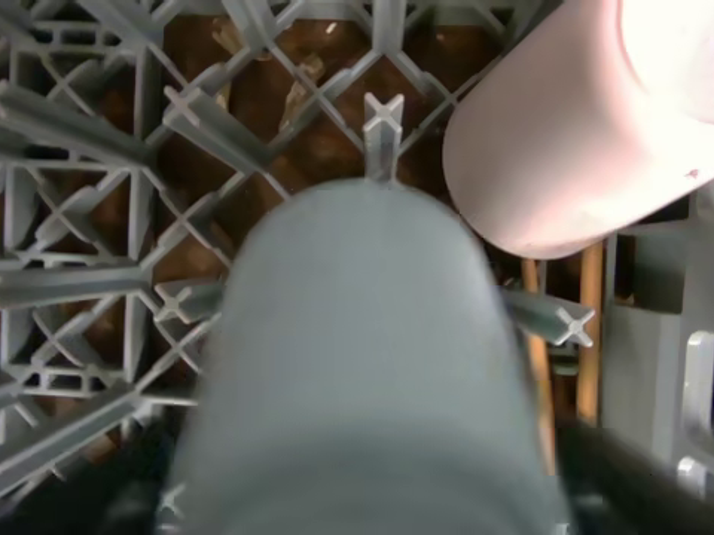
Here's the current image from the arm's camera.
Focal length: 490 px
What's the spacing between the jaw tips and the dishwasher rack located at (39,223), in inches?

About 7.8 in.

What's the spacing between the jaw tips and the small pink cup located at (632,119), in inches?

About 3.6 in.

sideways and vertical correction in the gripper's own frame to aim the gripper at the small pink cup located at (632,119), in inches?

Right: 2.4 in and up: 2.2 in.

